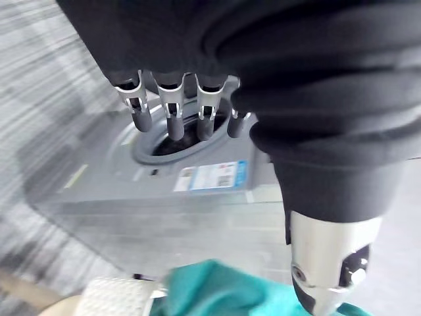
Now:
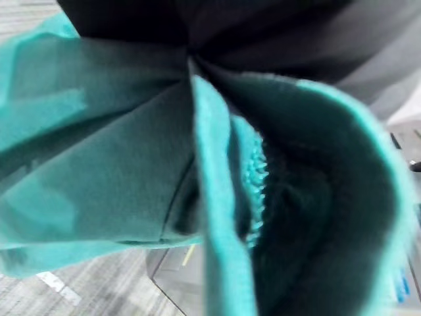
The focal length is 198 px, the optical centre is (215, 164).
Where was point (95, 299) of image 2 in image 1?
out of view
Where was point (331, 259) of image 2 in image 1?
on the gripper
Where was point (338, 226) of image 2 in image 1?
on the gripper
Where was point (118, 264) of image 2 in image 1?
out of view
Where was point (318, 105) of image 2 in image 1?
moved
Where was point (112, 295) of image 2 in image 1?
out of view
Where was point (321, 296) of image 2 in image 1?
on the gripper
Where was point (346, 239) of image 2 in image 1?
on the gripper
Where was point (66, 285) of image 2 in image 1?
out of view
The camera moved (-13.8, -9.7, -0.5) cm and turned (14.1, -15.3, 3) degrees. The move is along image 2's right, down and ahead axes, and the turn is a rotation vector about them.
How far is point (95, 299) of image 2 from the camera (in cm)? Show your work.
Match in image 1: out of view, so can't triangulate
Estimated depth ≈ 51.9 cm
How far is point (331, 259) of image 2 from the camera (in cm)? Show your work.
Match in image 1: it moves with the camera, so can't triangulate
Estimated depth ≈ 4.1 cm
